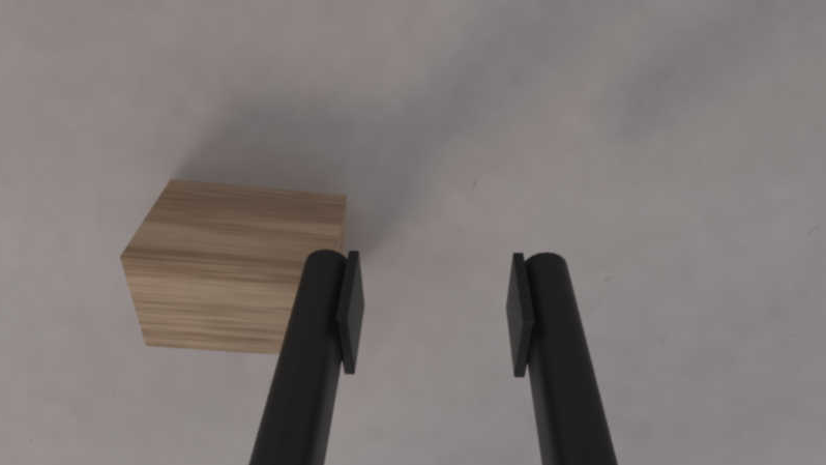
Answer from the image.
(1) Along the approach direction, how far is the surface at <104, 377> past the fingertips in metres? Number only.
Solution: 0.028
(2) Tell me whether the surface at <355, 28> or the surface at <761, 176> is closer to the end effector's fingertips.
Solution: surface at <355, 28>
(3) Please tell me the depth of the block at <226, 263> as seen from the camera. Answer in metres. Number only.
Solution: 0.127
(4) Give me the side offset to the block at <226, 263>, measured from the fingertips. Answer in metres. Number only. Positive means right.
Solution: -0.048
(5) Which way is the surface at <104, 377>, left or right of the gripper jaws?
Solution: left
